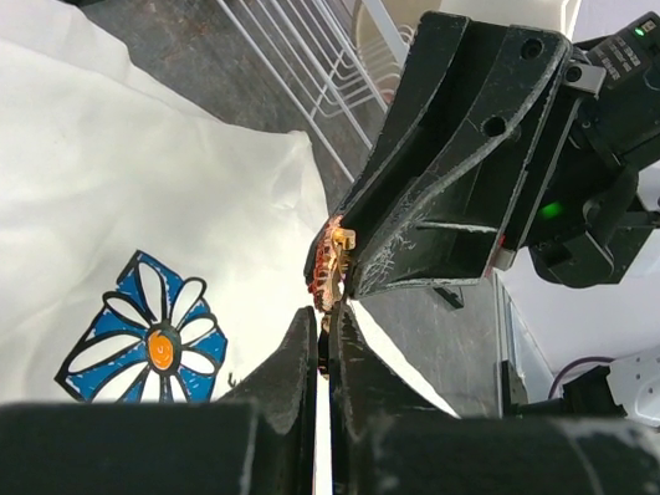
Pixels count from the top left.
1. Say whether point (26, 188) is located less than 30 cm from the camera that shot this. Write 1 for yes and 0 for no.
1
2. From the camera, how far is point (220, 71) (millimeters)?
346 mm.
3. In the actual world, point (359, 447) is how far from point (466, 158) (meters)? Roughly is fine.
0.14 m.
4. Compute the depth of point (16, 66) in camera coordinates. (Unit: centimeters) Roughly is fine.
19 cm.
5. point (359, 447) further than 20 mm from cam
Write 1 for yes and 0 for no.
1
